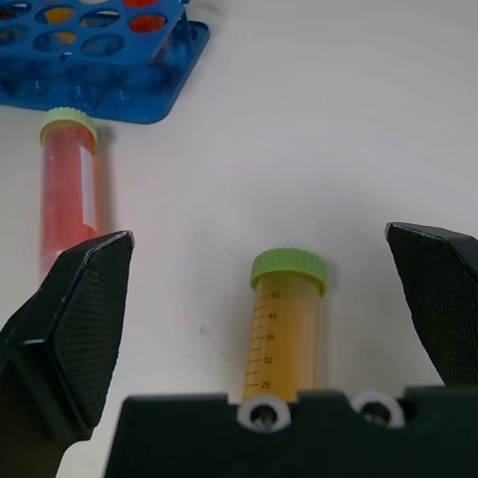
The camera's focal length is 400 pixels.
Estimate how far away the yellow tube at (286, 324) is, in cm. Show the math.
Physical span ≈ 2.8 cm
Edges: (252, 322), (319, 327)
Apparent span = √((319 - 252)² + (327 - 322)²) = 67 px
Depth = focal length · physical span / apparent span = 400 · 2.8 / 67 = 16.7 cm
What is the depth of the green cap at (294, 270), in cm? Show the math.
Physical span ≈ 3.5 cm
Edges: (251, 266), (327, 273)
Apparent span = √((327 - 251)² + (273 - 266)²) = 76 px
Depth = focal length · physical span / apparent span = 400 · 3.5 / 76 = 18.4 cm
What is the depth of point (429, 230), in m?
0.087
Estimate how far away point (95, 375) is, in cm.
7.3
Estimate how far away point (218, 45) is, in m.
0.312
